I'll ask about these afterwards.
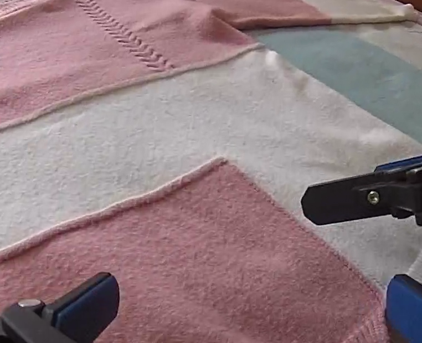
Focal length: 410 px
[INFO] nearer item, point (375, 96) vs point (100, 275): Point (100, 275).
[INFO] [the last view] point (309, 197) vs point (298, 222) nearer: Point (309, 197).
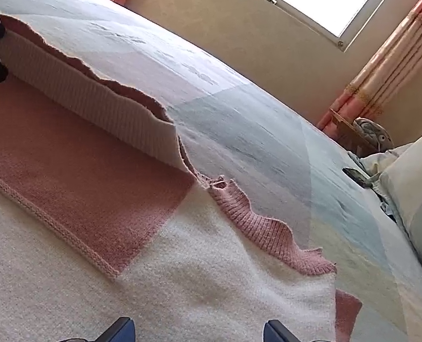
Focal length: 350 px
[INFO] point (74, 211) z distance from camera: 18.4 cm.
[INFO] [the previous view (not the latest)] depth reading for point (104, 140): 25.4 cm.
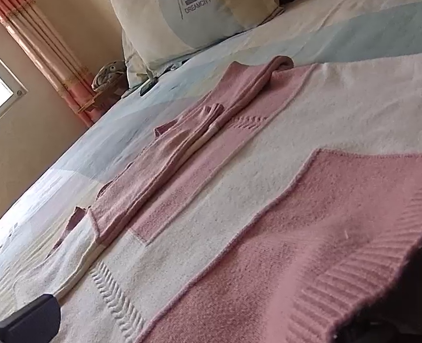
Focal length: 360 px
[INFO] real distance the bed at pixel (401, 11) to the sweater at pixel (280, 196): 35.3 cm.
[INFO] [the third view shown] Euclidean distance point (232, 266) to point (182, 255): 6.1 cm.
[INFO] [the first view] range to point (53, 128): 25.5 cm.
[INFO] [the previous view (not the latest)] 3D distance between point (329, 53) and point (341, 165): 150.9 cm.
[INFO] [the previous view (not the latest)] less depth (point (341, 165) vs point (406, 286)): Point (406, 286).
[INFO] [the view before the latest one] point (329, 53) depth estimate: 224.3 cm.
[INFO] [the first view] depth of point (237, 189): 23.8 cm.
